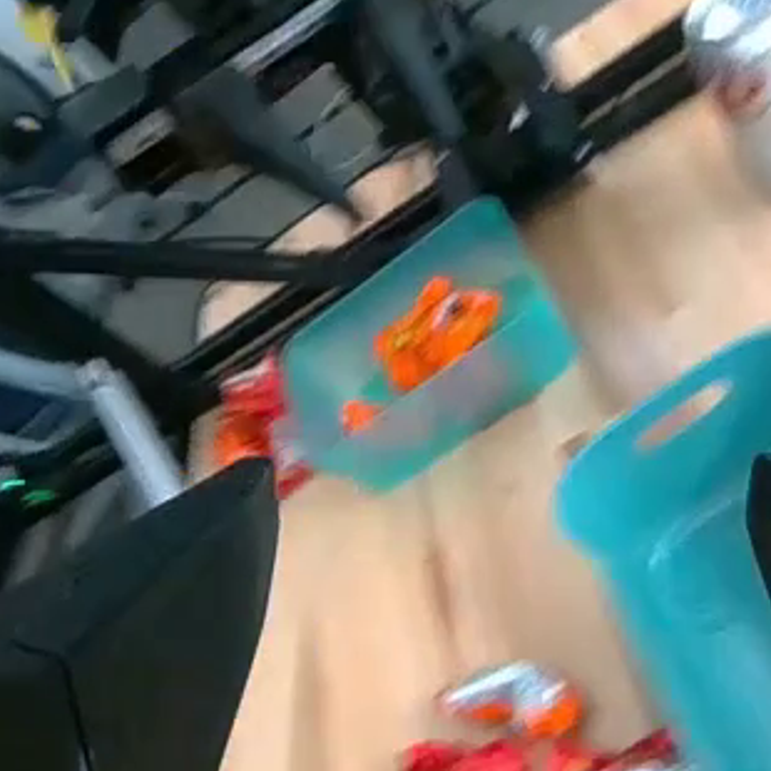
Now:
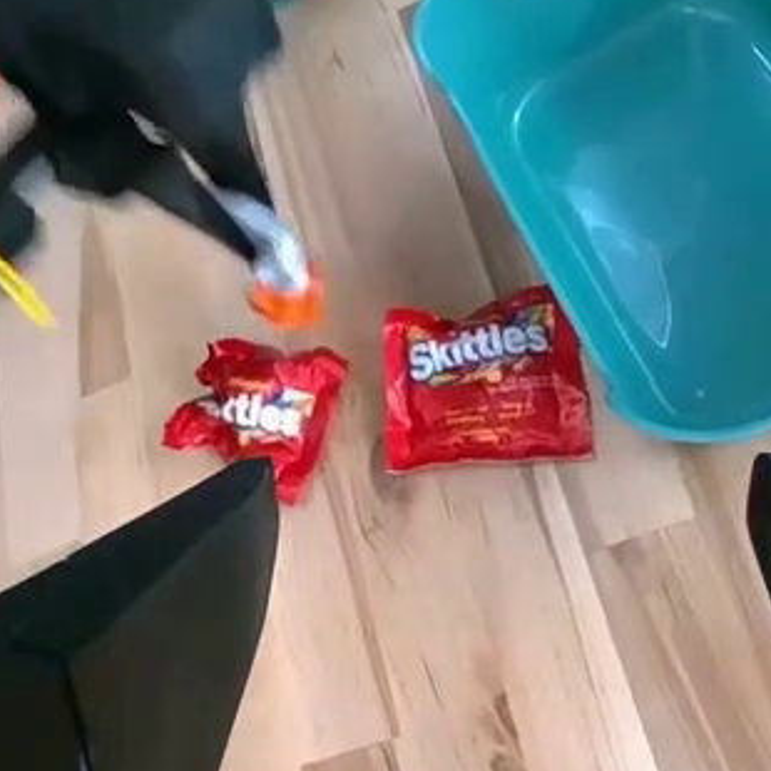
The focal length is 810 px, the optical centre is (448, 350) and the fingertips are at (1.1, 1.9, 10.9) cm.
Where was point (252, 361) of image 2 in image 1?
[446, 762]
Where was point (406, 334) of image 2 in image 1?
[568, 766]
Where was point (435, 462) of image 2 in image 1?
out of view
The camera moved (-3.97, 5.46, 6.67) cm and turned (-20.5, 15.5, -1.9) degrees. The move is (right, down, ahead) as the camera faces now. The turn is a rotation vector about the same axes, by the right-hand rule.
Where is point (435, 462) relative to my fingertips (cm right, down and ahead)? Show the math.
Same point in image 1: out of view, so can't triangulate
Depth ≈ 32.7 cm
Right of the camera = (x - centre x) × depth / focal length = (435 - 448) × 32.7 / 810 = -0.5 cm
Down from the camera = (y - centre y) × depth / focal length = (462 - 350) × 32.7 / 810 = 4.5 cm
Offset = (right, down, depth) - fingertips = (-0.5, 4.5, 32.7) - (1.1, 1.9, 10.9) = (-1.6, 2.6, 21.8) cm
Between the fingers? no
